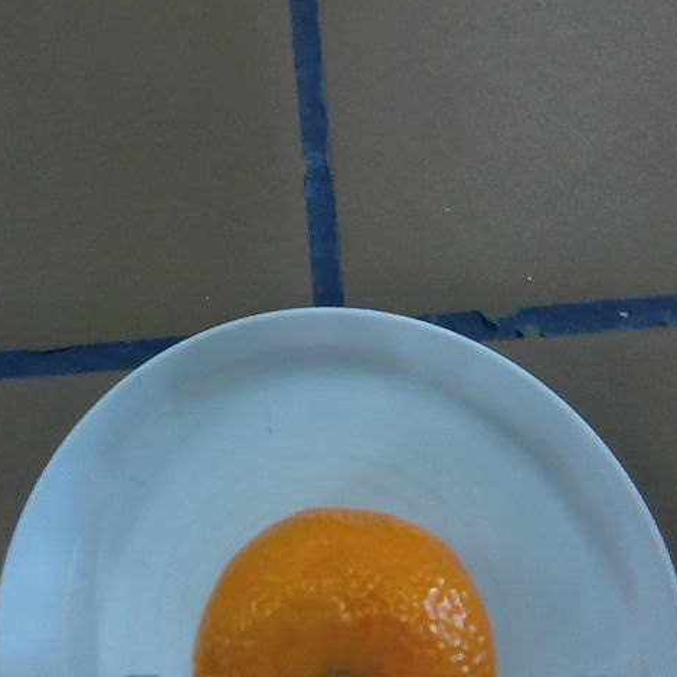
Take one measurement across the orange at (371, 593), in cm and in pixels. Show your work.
Physical size: about 7.0 cm
Opposite edges: (213, 593), (477, 593)
Size in the image = 477 - 213 = 264 px
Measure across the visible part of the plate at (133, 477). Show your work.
Physical size: about 16.9 cm
Opposite edges: (32, 492), (637, 492)
Size in the image = 637 - 32 = 605 px
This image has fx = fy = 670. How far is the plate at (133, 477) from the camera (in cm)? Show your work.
Depth = focal length * physical size / size in the image = 670 * 16.9 / 605 = 18.7 cm
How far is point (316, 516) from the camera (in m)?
0.188
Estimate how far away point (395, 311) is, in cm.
20.9
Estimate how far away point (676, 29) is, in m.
0.213
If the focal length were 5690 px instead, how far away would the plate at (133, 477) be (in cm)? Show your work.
Depth = focal length * physical size / size in the image = 5690 * 16.9 / 605 = 158.9 cm
